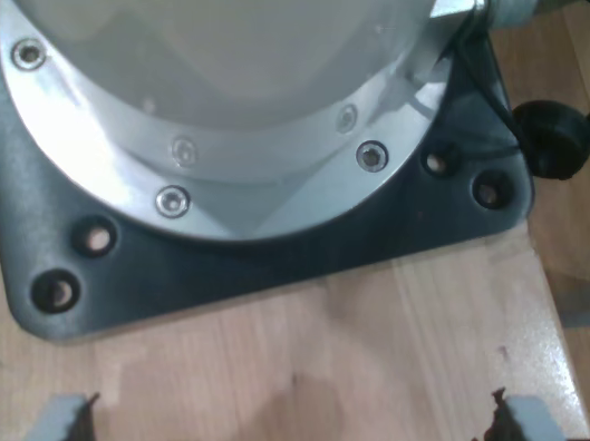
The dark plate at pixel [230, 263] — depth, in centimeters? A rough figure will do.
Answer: 19 centimeters
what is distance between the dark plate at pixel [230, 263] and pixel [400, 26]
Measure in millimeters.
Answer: 83 millimeters
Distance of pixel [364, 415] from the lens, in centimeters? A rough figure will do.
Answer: 19 centimeters
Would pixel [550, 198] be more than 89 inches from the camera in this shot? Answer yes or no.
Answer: no
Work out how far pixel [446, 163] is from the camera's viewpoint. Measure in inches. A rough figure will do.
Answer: 8 inches
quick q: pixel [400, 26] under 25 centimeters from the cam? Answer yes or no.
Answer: yes
